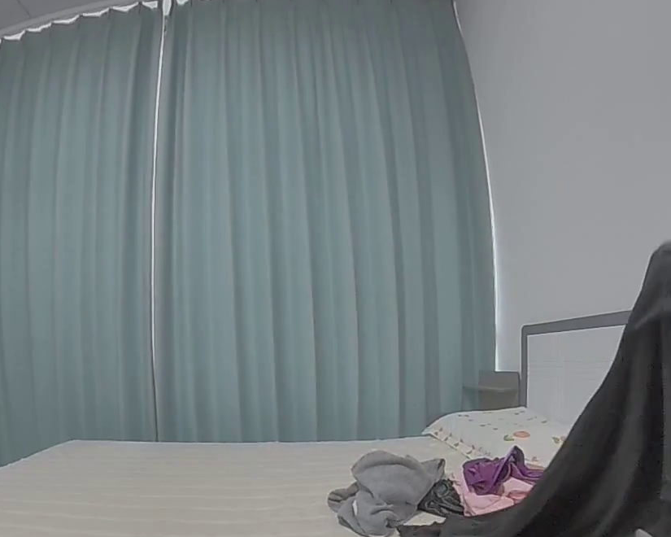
[request] Is the gap between the camera and the spot at pixel (326, 259) smaller than 5.1 meters?
[reply] yes
[request] How far is the spot at pixel (343, 430) from me, looking through this camera (m)?
[reply] ~1.90 meters
[request] Guess how far the spot at pixel (266, 383) is from the lens. Use m.
[reply] ~1.91 meters
[request] Which is nearest the camera out of the spot at pixel (419, 442) and the spot at pixel (172, 329)?
[reply] the spot at pixel (419, 442)
